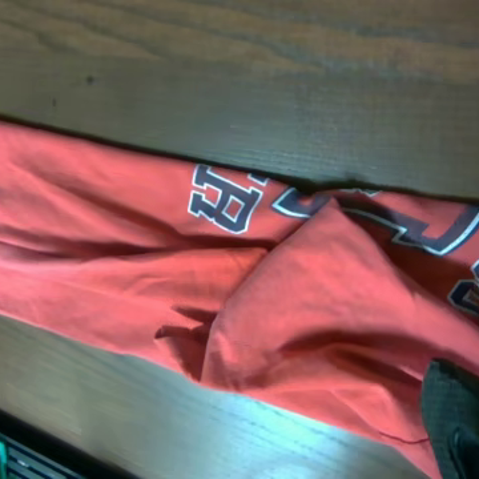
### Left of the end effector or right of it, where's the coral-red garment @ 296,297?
Right, no doubt.

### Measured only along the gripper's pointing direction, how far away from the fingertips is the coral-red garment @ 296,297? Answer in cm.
14.6 centimetres ahead.

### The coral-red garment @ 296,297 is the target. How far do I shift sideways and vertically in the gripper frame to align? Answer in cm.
It's 5.3 centimetres to the right and 6.7 centimetres down.

